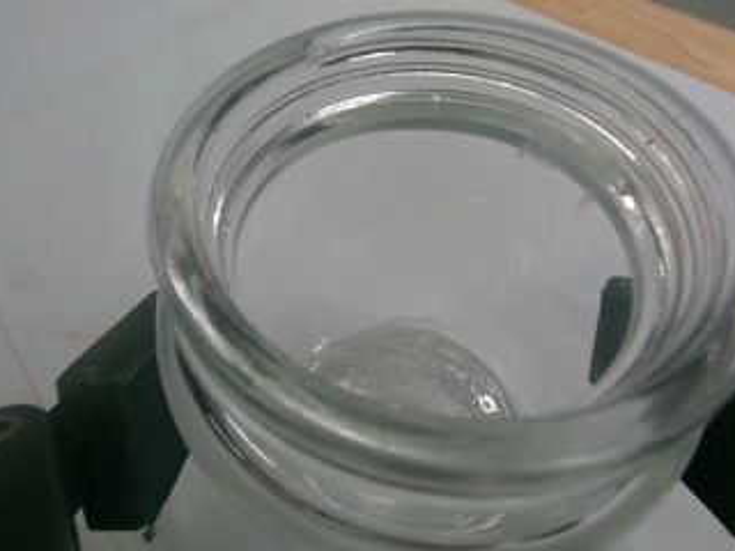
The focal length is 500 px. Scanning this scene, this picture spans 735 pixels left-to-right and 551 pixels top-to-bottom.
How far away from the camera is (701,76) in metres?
0.25

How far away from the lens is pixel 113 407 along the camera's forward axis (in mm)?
63

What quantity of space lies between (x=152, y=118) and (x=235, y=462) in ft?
0.68

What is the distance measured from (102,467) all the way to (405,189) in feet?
0.53

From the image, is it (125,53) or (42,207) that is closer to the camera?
(42,207)

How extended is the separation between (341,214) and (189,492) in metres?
0.11

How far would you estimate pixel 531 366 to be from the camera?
16.2 centimetres

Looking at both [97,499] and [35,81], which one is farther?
[35,81]

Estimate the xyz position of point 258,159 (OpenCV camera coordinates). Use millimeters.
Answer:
(-28, -30, 129)

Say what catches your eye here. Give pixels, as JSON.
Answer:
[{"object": "open glass jar", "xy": [467, 285]}]

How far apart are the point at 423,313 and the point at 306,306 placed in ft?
0.13

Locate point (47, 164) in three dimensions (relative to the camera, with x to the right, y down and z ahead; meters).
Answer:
(-0.140, -0.049, 0.216)

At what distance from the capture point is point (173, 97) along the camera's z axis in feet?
0.79

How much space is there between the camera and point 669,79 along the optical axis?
0.24 metres

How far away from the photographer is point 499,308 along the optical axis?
17.5 centimetres

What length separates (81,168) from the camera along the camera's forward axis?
8.43 inches

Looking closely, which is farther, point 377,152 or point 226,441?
point 377,152

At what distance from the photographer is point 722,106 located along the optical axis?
23.1cm
